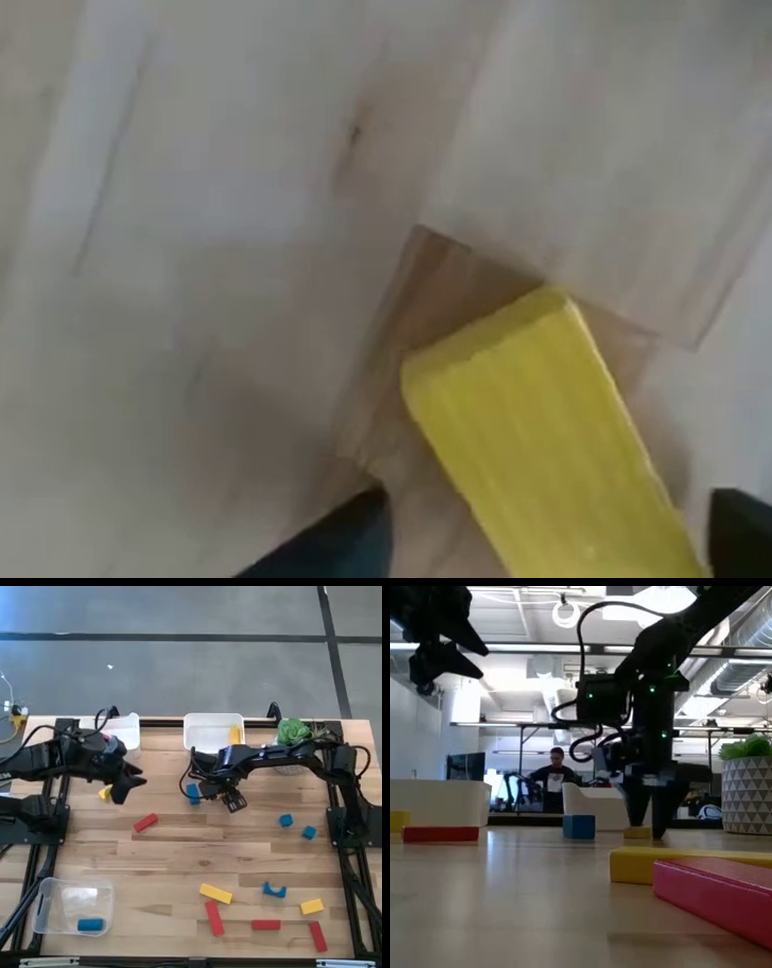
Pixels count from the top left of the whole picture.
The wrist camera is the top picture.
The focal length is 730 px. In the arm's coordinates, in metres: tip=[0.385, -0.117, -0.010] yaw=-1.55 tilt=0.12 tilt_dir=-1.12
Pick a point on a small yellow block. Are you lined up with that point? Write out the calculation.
Small yellow block: pixel (582, 519)
Spot straight below the gripper: (557, 520)
Gap right in the picture ≈ -0.001 m
Gap up in the picture ≈ 0.009 m
Picture right, in the arm's axes = (cos(yaw), sin(yaw)) = (cos(-1.55), sin(-1.55)) = (0.021, -1.000)
Picture up, in the arm's axes = (-sin(yaw), cos(yaw)) = (1.000, 0.021)
Move = gap right · picture right + gap up · picture up = -0.001 · (0.021, -1.000) + 0.009 · (1.000, 0.021) = (0.009, 0.001) m
Goal = tip + move = (0.385, -0.117) + (0.009, 0.001) = (0.394, -0.116) m
Length of the move = √(0.009² + 0.001²) = 0.009 m
Lined up (within 0.02 m)? 0.009 < 0.02, so yes
